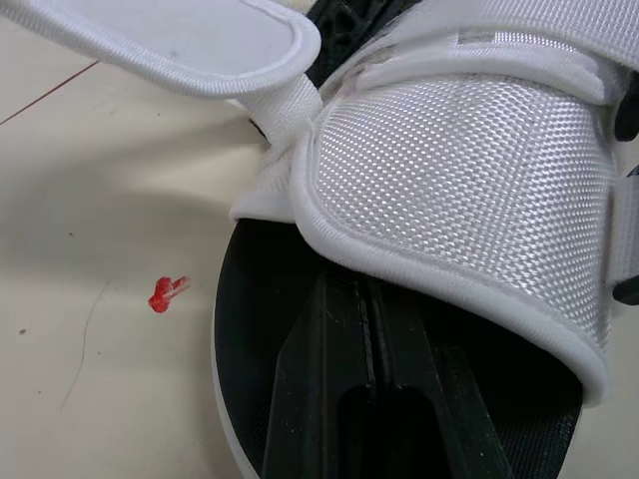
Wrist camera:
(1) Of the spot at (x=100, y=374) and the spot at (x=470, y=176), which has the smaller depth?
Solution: spot at (x=470, y=176)
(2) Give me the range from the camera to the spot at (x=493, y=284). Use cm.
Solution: 6.4
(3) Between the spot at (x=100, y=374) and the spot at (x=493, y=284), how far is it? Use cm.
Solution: 9.2
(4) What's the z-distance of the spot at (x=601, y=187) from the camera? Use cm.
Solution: 7.9
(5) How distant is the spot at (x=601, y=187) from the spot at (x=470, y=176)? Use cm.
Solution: 3.1
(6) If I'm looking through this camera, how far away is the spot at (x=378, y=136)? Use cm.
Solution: 8.2
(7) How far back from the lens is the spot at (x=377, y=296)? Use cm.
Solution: 6.7
